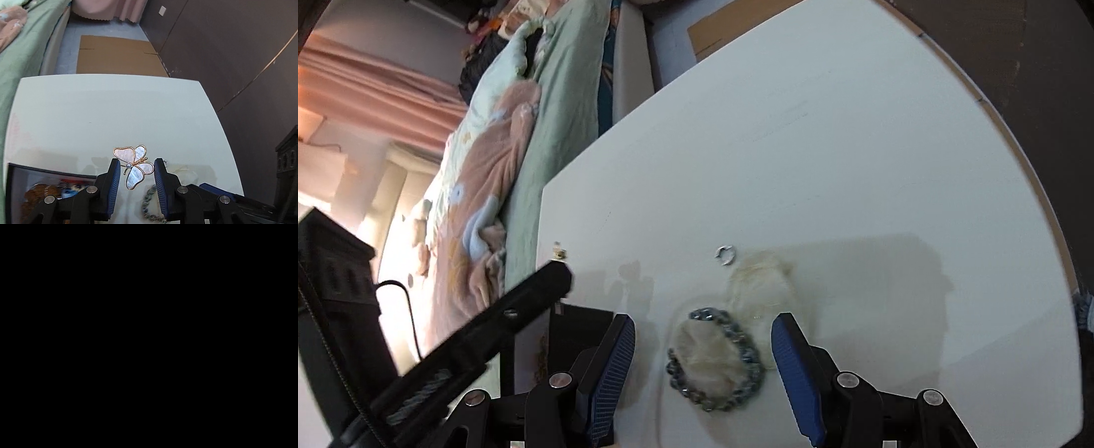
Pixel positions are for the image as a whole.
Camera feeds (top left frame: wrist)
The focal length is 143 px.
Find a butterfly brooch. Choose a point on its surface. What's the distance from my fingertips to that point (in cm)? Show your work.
Where the fingertips would meet: pixel (135, 162), depth ≈ 13.1 cm
Butterfly brooch: pixel (134, 166), depth ≈ 13.2 cm
Ahead = object depth − fingertip depth = 13.2 − 13.1 = 0.1 cm
Right of the fingertips ≈ -0.1 cm
Down from the fingertips ≈ 0.5 cm
Distance = √(ahead² + right² + down²) = √(0.1² + (-0.1)² + 0.5²) = 0.5 cm
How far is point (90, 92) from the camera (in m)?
0.239
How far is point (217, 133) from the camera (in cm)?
28.2
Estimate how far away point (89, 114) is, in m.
0.219
